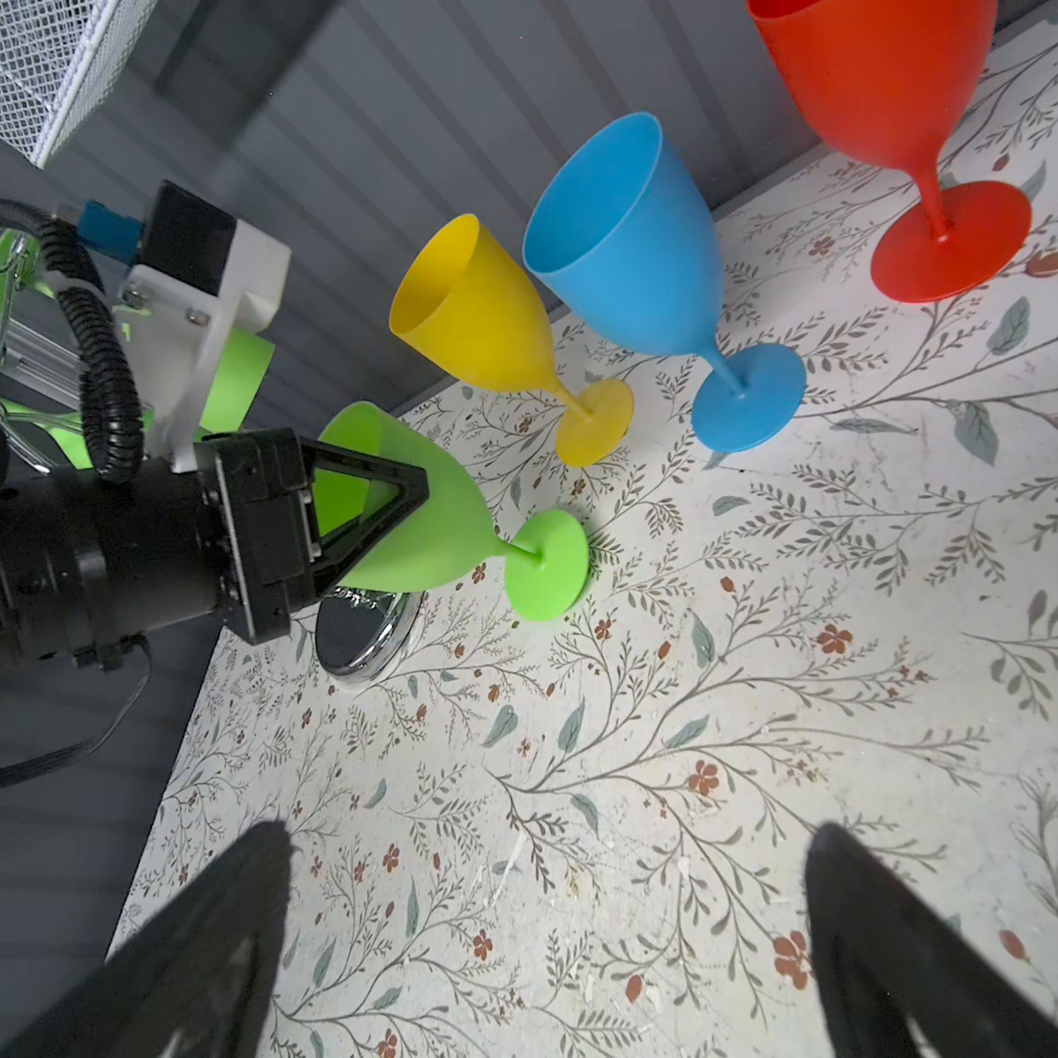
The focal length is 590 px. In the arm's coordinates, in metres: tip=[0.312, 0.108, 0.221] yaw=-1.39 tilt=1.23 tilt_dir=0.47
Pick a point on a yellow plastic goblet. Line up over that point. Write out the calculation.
Yellow plastic goblet: pixel (468, 314)
Where the gripper would land: (891, 936)
Offset right in the picture ≈ -0.094 m
Offset up in the picture ≈ 0.280 m
Picture right, in the arm's axes = (cos(yaw), sin(yaw)) = (cos(-1.39), sin(-1.39)) = (0.180, -0.984)
Picture up, in the arm's axes = (-sin(yaw), cos(yaw)) = (0.984, 0.180)
Move = offset right × picture right + offset up × picture up = -0.094 × (0.180, -0.984) + 0.280 × (0.984, 0.180) = (0.259, 0.143) m
Target = tip + move = (0.312, 0.108) + (0.259, 0.143) = (0.571, 0.251) m
Distance to move = √(0.259² + 0.143²) = 0.296 m
Lined up before moving (within 0.02 m)? 0.296 ≥ 0.02, so no
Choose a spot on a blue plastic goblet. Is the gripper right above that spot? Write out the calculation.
Blue plastic goblet: pixel (621, 240)
Where the gripper would land: (891, 936)
Offset right in the picture ≈ 0.011 m (measured parallel to the ground, though from here the point appears left of the landing spot)
Offset up in the picture ≈ 0.222 m
Picture right, in the arm's axes = (cos(yaw), sin(yaw)) = (cos(-1.39), sin(-1.39)) = (0.180, -0.984)
Picture up, in the arm's axes = (-sin(yaw), cos(yaw)) = (0.984, 0.180)
Move = offset right × picture right + offset up × picture up = 0.011 × (0.180, -0.984) + 0.222 × (0.984, 0.180) = (0.220, 0.029) m
Target = tip + move = (0.312, 0.108) + (0.220, 0.029) = (0.532, 0.137) m
Distance to move = √(0.220² + 0.029²) = 0.222 m
Lined up (within 0.02 m)? 0.222 ≥ 0.02, so no
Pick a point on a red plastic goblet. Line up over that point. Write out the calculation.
Red plastic goblet: pixel (880, 63)
Where the gripper would land: (891, 936)
Offset right in the picture ≈ 0.120 m
Offset up in the picture ≈ 0.251 m
Picture right, in the arm's axes = (cos(yaw), sin(yaw)) = (cos(-1.39), sin(-1.39)) = (0.180, -0.984)
Picture up, in the arm's axes = (-sin(yaw), cos(yaw)) = (0.984, 0.180)
Move = offset right × picture right + offset up × picture up = 0.120 × (0.180, -0.984) + 0.251 × (0.984, 0.180) = (0.269, -0.073) m
Target = tip + move = (0.312, 0.108) + (0.269, -0.073) = (0.581, 0.035) m
Distance to move = √(0.269² + (-0.073)²) = 0.279 m
Lined up before moving (within 0.02 m)? 0.279 ≥ 0.02, so no
